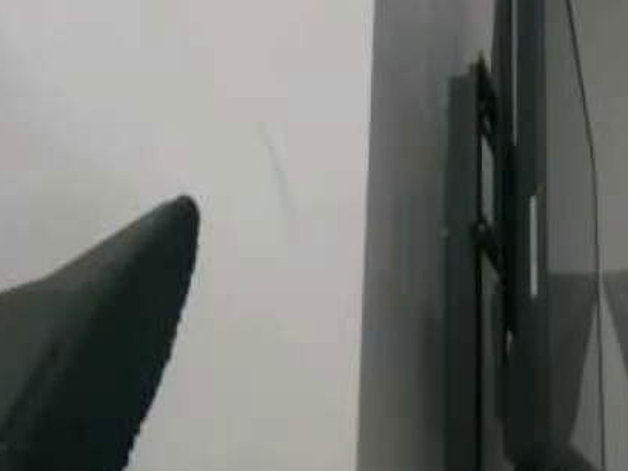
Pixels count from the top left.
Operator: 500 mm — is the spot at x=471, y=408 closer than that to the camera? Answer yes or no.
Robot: No.
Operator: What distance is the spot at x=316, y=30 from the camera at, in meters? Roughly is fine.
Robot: 0.90 m.
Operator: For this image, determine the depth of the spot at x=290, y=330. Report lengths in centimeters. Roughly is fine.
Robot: 86 cm.
